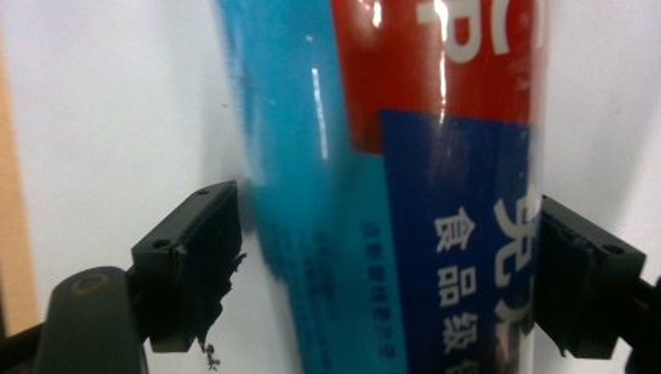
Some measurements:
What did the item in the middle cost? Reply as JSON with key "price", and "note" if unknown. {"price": null, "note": "The price can't be told from the photo."}
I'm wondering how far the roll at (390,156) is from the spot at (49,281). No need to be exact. 5 inches.
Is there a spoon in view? No, there is no spoon in view.
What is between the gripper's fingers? A shiny, printed cylindrical package
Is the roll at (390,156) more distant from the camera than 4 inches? No.
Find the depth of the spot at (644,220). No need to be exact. 5 inches.
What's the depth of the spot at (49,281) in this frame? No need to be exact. 4 inches.
